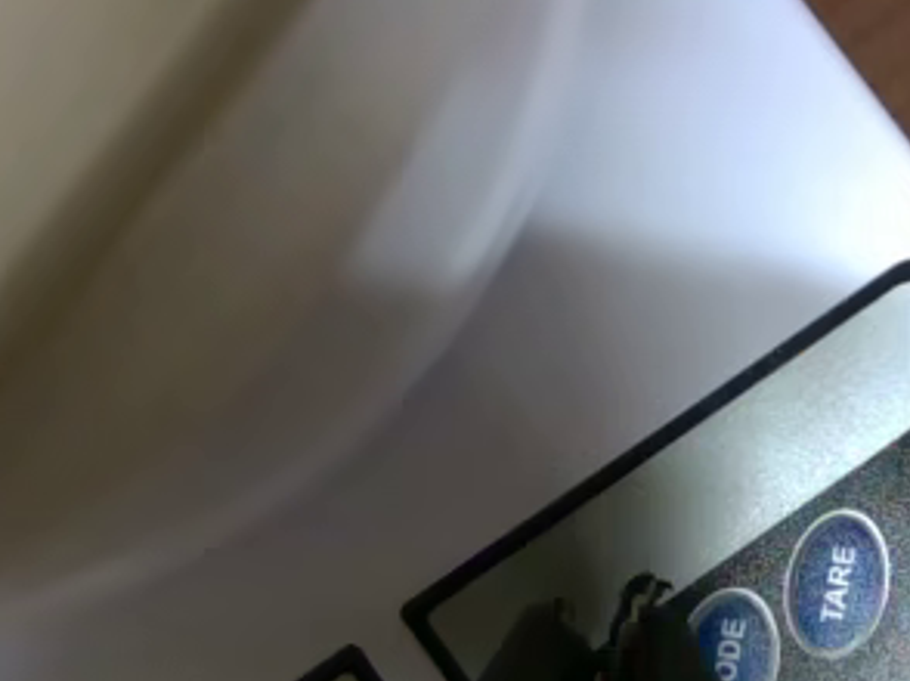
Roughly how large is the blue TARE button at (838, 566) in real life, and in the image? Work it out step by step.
True span ≈ 1.5 cm
Edges: (838, 512), (838, 657)
Span in pixels = 657 - 512 = 145 px
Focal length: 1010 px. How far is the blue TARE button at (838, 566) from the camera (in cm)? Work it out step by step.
Depth = focal length * true span / span in pixels = 1010 * 1.5 / 145 = 10.4 cm
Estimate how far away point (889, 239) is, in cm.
10.8
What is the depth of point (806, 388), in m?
0.107
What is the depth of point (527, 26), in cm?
11.1
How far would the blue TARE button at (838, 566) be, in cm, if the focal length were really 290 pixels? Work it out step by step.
Depth = focal length * true span / span in pixels = 290 * 1.5 / 145 = 3.0 cm
